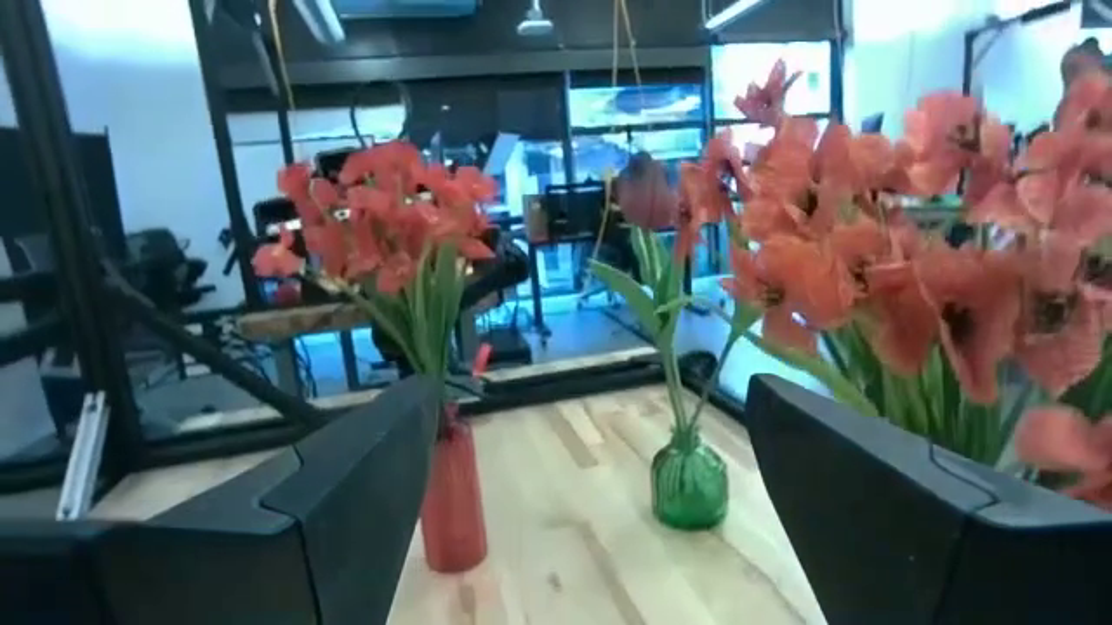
Question: Which should a helper touch first if told to work through the objects from right to left in this photo, the red vase @ (x=454, y=528) or the green vase @ (x=688, y=467)?
Answer: the green vase

Question: If a cloth is pulled across the picture starting from the left edge, which gets covered first: the red vase @ (x=454, y=528) or the green vase @ (x=688, y=467)?
Answer: the red vase

